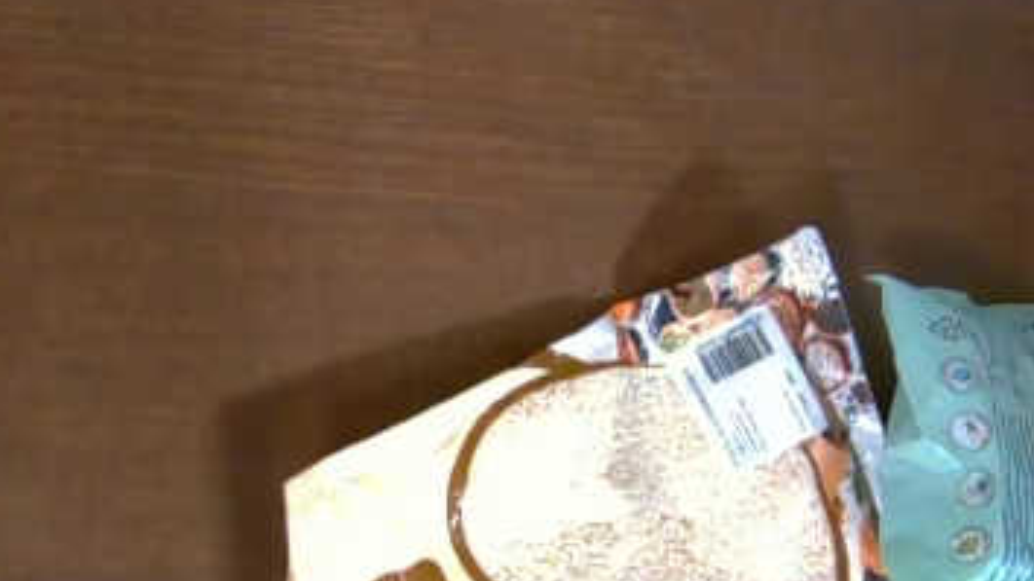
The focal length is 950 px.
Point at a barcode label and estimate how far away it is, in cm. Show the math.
Position in the image: (743, 375)
Edge pixels: (716, 331), (782, 452)
Size in the image = sqrt((782 - 716)^2 + (452 - 331)^2) = 138 px
Physical size ≈ 4.8 cm
Depth = focal length * physical size / size in the image = 950 * 4.8 / 138 = 33.0 cm
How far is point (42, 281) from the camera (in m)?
0.311
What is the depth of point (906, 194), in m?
0.356
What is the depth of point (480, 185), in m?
0.331
